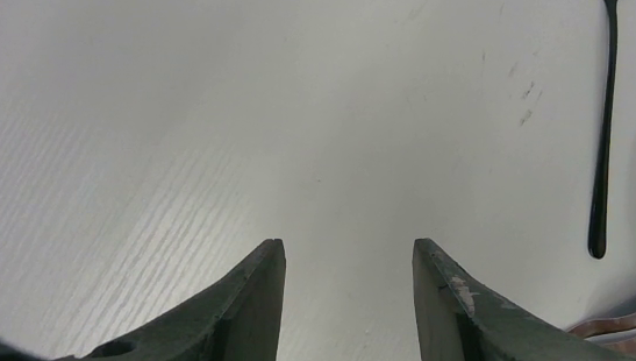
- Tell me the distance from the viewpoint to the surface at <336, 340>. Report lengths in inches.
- about 10.7 in
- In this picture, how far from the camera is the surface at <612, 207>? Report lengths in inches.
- about 11.4 in
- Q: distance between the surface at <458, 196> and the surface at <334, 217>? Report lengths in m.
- about 0.072 m
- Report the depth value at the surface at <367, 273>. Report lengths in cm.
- about 27.4 cm
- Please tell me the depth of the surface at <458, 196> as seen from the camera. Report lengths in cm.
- about 28.0 cm
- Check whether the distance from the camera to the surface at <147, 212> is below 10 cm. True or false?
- false
